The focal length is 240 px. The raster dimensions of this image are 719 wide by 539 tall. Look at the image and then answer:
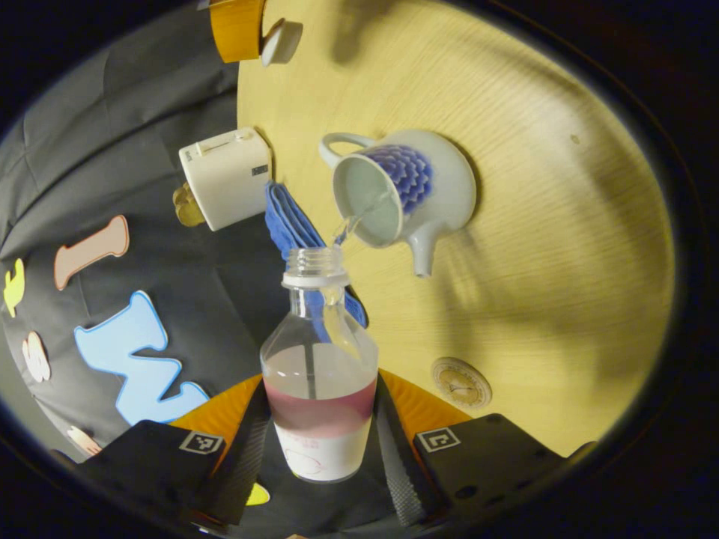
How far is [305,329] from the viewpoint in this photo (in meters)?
0.103

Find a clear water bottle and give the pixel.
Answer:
(320,419)

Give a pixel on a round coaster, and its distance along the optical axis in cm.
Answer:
(460,382), 27.1 cm

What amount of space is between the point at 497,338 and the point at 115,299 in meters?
0.739

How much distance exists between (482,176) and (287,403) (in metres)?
0.200

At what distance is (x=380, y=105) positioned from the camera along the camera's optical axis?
17.2 cm

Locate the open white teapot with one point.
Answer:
[427, 187]

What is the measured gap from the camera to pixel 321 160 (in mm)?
298

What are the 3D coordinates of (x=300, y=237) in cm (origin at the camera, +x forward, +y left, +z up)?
(40.8, 10.2, 6.4)

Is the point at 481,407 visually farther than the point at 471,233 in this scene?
Yes

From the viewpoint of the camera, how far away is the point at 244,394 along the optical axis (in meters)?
0.100

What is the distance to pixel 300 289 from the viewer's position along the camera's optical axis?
0.102 meters

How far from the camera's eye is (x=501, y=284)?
0.582 feet

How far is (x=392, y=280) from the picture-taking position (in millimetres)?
313

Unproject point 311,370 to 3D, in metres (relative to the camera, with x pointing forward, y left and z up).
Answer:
(0.095, 0.020, -0.050)

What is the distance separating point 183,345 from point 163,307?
0.366 ft

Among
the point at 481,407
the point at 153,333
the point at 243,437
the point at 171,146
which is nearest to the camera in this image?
the point at 243,437

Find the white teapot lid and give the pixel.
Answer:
[282, 41]

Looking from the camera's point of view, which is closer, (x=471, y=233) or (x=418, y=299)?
(x=471, y=233)

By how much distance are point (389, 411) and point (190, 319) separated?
0.511 meters

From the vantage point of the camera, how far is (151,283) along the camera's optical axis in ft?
1.328
